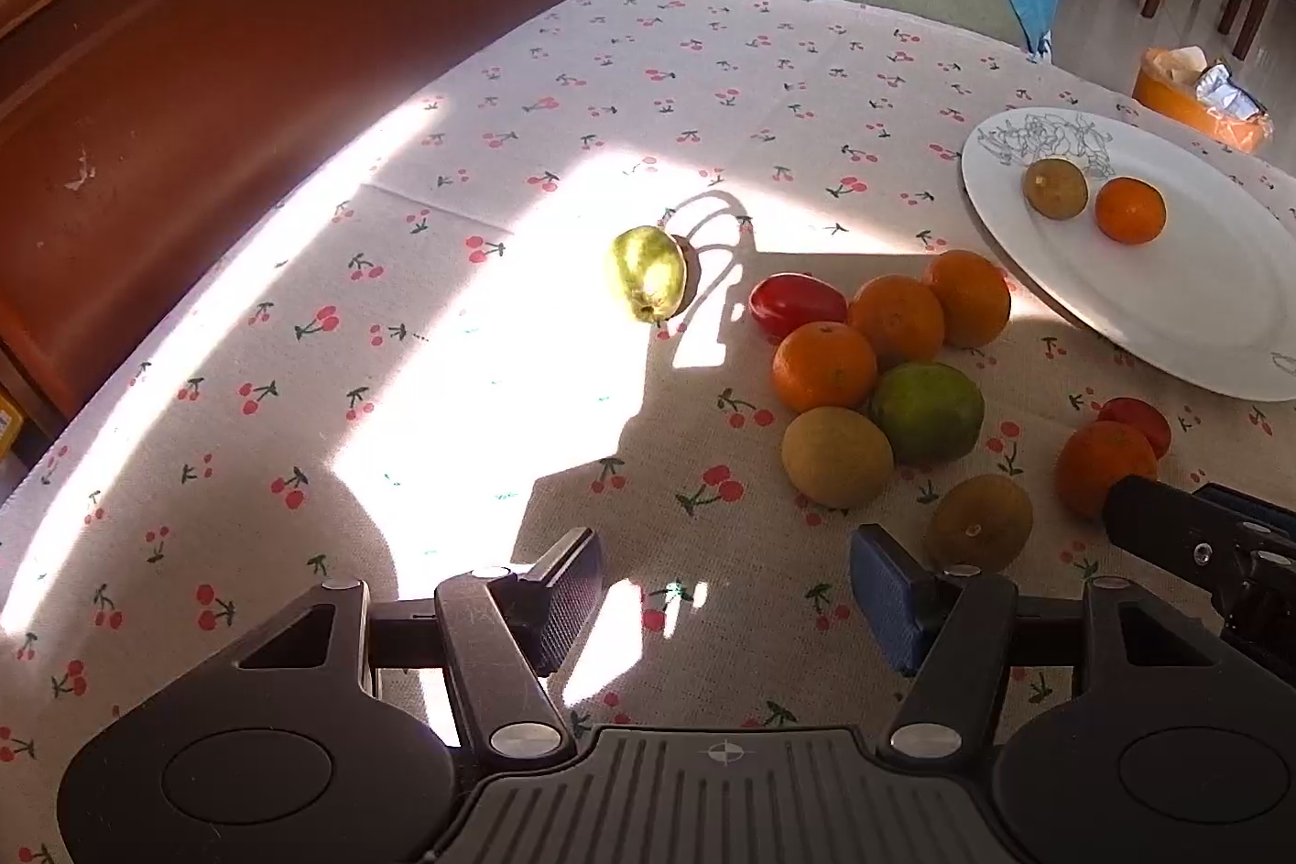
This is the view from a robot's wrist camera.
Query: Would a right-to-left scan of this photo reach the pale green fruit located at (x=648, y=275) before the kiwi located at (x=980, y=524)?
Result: no
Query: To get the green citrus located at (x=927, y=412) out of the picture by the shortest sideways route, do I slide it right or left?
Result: right
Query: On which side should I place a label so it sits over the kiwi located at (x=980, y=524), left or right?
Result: right
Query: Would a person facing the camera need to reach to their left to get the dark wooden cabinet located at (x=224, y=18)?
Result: no
